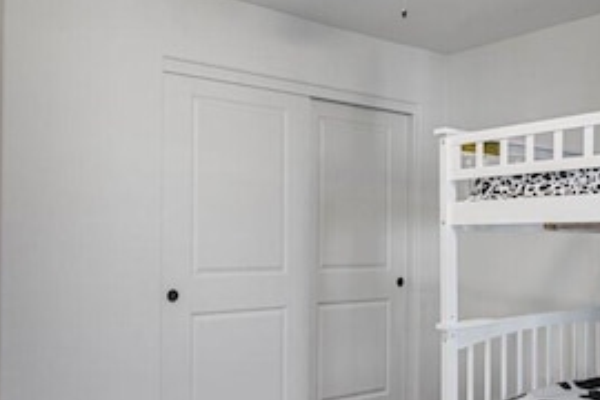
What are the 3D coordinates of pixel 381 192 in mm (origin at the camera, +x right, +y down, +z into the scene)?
(484, -37, 4024)

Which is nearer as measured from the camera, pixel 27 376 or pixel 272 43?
pixel 27 376

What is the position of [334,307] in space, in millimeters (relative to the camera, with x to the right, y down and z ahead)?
(195, 615, 3765)

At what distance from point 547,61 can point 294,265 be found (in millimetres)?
1793

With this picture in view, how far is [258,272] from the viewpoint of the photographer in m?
3.43

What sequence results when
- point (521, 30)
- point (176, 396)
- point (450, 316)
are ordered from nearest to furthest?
point (450, 316) → point (176, 396) → point (521, 30)

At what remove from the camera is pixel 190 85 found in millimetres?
3258

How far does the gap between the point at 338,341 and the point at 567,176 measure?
187 cm

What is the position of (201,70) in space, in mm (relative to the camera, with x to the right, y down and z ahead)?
(-471, -611, 3277)

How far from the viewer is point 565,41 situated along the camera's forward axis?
12.1 ft

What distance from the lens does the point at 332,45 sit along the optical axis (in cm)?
378

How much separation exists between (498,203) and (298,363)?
160 centimetres

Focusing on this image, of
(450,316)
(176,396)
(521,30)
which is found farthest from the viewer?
(521,30)

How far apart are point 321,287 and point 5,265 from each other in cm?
168

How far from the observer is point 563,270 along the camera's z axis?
360cm

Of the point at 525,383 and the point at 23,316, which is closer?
the point at 23,316

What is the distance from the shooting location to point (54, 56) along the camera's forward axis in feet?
9.25

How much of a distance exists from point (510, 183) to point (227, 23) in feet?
5.42

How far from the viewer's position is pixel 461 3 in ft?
11.2

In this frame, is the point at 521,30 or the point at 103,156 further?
the point at 521,30

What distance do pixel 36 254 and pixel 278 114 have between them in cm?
145

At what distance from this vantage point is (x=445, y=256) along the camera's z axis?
8.31ft

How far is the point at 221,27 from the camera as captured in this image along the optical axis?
11.0 feet
